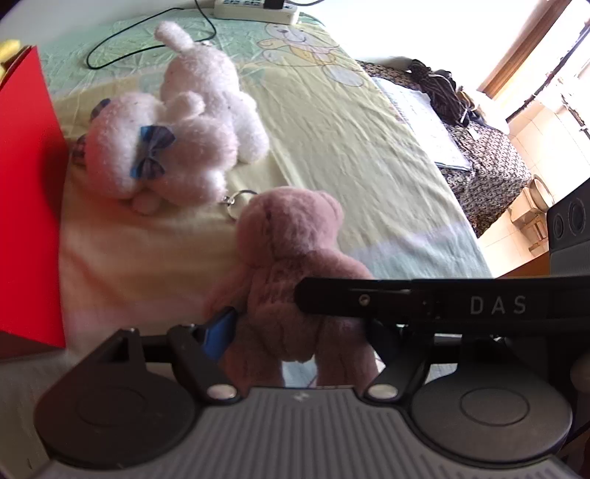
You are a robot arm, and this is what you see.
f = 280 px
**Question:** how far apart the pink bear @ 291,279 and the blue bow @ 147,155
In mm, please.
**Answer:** 127 millimeters

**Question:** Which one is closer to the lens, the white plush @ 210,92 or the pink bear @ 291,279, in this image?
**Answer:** the pink bear

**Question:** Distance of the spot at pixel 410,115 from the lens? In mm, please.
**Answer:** 562 millimeters

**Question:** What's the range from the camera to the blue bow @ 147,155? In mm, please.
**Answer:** 156 millimeters

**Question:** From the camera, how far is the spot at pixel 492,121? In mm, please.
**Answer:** 772 millimeters

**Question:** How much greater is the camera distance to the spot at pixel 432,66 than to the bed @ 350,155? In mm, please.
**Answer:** 461 millimeters

